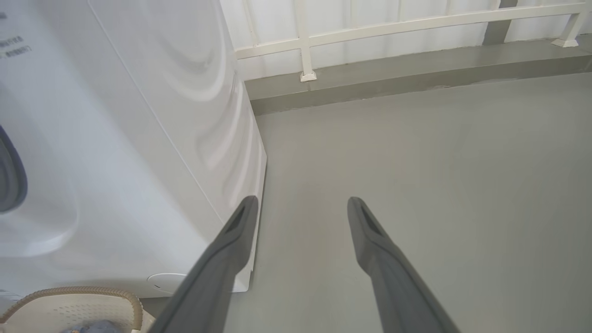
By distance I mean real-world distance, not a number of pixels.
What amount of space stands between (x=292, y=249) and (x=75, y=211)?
0.381m

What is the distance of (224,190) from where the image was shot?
0.396m

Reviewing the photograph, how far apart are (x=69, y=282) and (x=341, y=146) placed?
2.473ft

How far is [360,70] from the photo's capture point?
40.11 inches

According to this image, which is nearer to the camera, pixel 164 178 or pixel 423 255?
pixel 164 178

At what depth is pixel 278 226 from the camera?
58.0 cm

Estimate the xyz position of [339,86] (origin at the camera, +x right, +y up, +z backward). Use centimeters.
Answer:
(17.8, 42.8, -94.6)

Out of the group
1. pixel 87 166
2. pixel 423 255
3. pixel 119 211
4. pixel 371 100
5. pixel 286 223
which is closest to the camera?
pixel 87 166

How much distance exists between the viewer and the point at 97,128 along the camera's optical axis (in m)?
0.184

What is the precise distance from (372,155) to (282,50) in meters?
0.620

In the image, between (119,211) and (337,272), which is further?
(337,272)

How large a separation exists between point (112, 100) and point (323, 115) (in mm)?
856

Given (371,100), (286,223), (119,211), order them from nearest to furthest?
(119,211), (286,223), (371,100)

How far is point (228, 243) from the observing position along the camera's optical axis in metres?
0.078

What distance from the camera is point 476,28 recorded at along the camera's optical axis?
0.955 meters

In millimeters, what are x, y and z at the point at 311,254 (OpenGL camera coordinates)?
(33, -145, -499)

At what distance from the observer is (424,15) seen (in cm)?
89.7

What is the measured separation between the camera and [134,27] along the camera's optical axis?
21.4 cm

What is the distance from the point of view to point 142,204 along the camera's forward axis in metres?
0.250

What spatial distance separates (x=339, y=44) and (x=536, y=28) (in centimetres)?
89.2

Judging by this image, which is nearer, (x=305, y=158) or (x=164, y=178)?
(x=164, y=178)

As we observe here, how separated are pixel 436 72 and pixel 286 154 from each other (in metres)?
0.687

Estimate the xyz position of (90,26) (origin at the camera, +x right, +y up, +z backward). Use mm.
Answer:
(-162, 128, -167)
